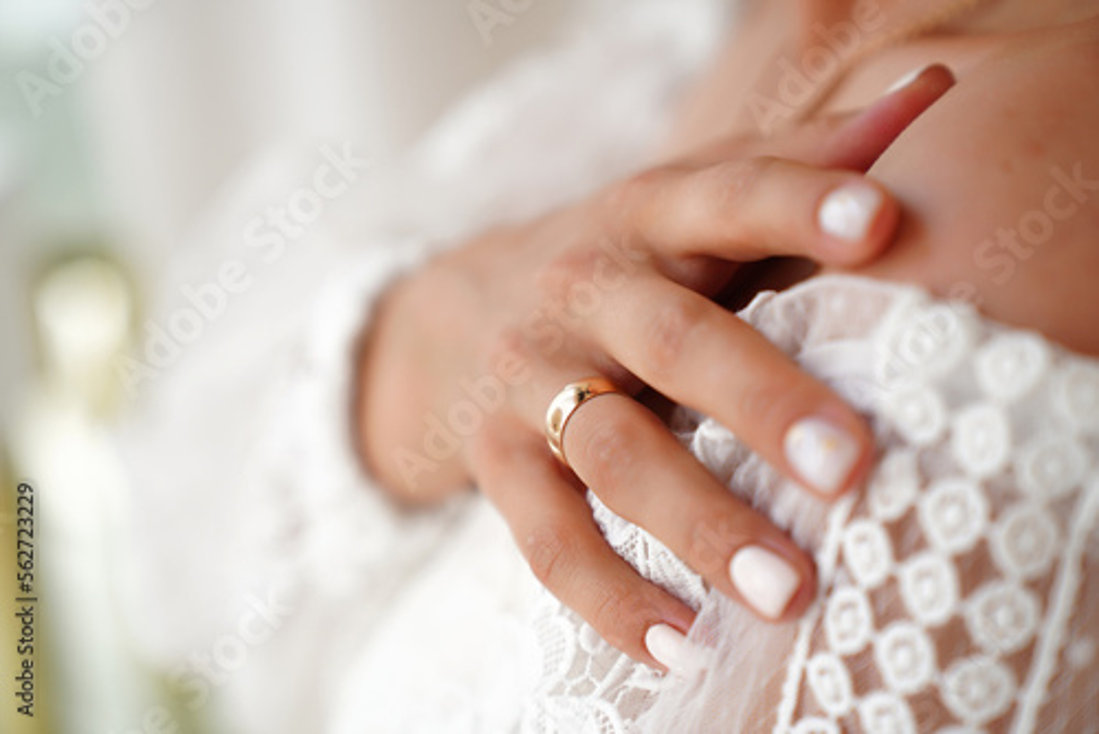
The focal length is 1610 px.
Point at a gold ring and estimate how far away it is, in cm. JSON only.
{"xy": [570, 407], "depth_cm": 36.8}
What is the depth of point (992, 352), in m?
0.301
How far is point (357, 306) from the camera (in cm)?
52.4
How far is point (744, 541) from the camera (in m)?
0.317
